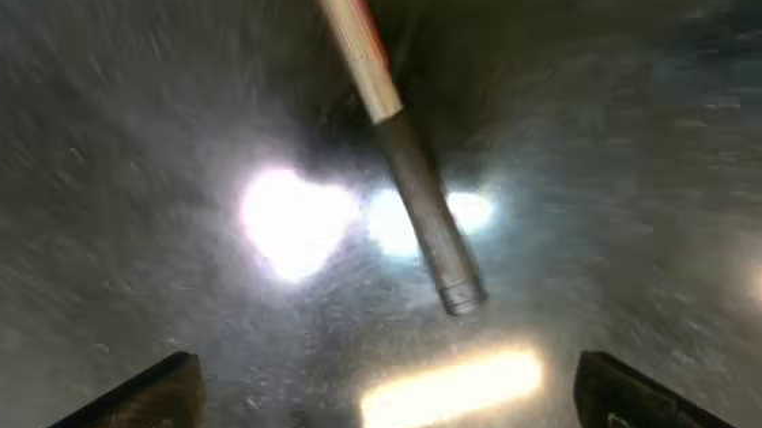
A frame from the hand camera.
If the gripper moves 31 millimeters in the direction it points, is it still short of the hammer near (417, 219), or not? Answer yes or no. Yes
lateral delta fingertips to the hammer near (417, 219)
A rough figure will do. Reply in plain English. It comes to 9 millimeters to the right.
